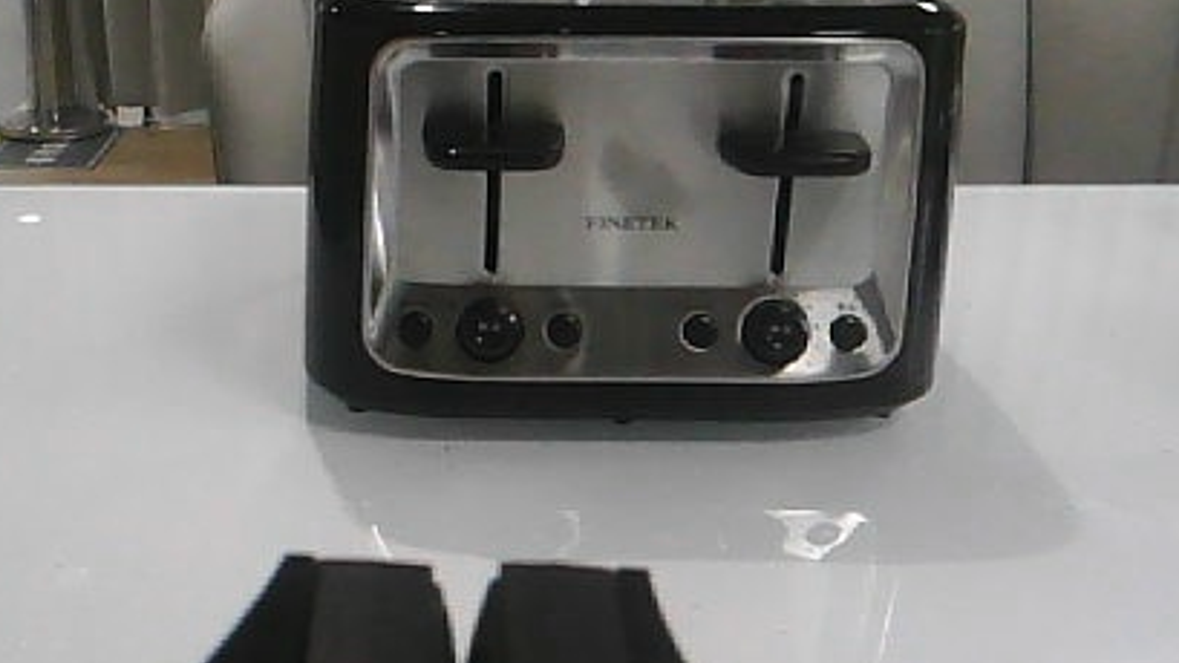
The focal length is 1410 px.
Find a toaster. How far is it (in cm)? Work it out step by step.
Pixel: (632, 171)
Opposite edges: (308, 169), (951, 184)
Apparent size = sqrt((951 - 308)**2 + (184 - 169)**2) = 643 px
Actual size ~ 25.1 cm
Depth = focal length * actual size / apparent size = 1410 * 25.1 / 643 = 55.0 cm
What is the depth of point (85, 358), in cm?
65.1
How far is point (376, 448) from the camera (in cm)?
57.1
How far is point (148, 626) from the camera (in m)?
0.454
